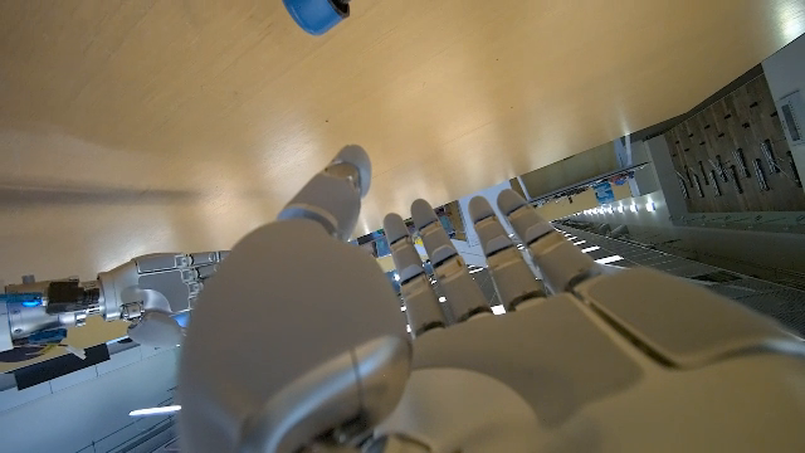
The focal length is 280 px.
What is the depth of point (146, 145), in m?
0.325
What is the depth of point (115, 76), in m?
0.232
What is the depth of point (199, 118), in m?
0.311
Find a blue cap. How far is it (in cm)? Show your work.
Position in the image: (317, 20)
Endpoints: (293, 17), (345, 17)
Apparent size = 345 − 293 = 52 px
Actual size ≈ 3.7 cm
Distance = focal length × actual size / apparent size = 280 × 3.7 / 52 = 19.9 cm
